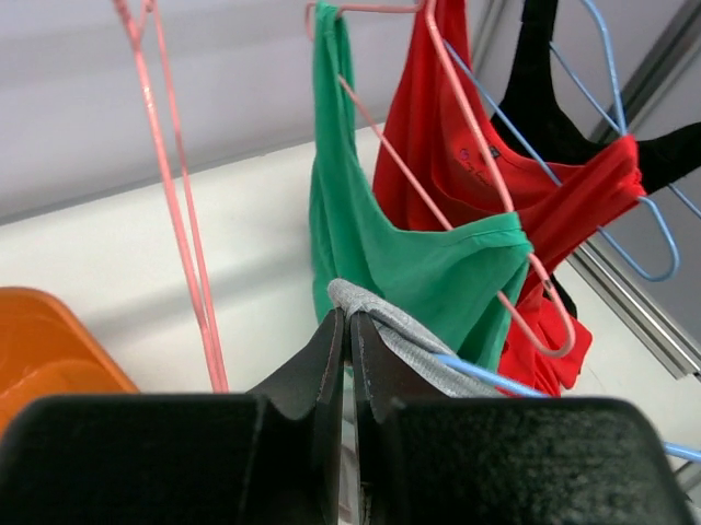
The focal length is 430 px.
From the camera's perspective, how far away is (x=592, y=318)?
0.635m

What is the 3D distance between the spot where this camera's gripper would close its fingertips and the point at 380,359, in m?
0.053

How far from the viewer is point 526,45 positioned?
0.484 m

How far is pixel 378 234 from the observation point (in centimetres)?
40.1

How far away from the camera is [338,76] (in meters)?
0.402

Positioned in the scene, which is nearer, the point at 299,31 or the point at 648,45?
the point at 648,45

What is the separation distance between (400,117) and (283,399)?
51.0 cm

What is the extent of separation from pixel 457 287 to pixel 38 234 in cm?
63.1

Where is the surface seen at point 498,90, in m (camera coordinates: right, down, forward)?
(0.286, -0.351, 0.837)

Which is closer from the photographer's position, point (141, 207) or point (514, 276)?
point (514, 276)

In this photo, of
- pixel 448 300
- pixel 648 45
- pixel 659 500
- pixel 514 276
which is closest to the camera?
pixel 659 500

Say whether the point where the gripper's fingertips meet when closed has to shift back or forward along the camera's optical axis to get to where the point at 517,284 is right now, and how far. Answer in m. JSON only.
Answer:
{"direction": "forward", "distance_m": 0.119}

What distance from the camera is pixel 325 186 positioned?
47.7 centimetres

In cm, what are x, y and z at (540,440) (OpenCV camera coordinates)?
(1.4, 1.3, 3.2)

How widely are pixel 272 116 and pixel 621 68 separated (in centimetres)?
52.1

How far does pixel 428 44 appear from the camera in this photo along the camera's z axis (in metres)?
0.459

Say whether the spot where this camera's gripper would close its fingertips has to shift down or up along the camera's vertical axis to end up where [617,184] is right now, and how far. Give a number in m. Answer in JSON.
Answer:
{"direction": "up", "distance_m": 0.076}

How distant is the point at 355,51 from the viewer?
0.723 m

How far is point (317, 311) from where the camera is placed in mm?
599

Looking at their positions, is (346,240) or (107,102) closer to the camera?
(346,240)

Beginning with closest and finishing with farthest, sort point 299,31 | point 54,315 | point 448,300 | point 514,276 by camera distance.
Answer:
point 514,276 < point 448,300 < point 54,315 < point 299,31

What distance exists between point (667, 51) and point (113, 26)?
64.6 centimetres

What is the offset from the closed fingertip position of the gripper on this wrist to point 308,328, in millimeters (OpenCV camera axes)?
(-59, 64, 439)

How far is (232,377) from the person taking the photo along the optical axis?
0.541 metres

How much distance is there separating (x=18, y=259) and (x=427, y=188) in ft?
1.899

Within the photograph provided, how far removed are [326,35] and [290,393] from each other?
1.262ft

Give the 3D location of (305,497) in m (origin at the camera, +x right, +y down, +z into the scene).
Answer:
(-0.006, 0.030, 0.056)
